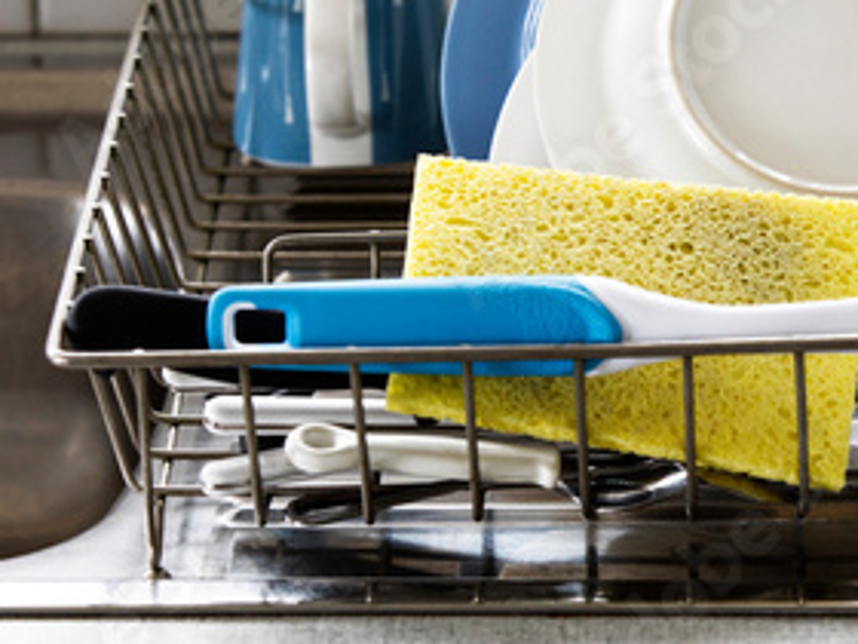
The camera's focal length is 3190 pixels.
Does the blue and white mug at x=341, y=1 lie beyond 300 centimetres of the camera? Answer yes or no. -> No.
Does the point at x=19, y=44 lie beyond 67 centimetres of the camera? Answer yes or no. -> Yes.
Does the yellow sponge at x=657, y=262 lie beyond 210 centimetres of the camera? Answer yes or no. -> No.
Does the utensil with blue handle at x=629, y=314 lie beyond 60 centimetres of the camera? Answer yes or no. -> Yes.
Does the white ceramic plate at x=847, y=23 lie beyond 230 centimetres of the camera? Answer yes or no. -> No.
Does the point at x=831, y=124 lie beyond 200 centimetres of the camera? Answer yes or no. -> No.
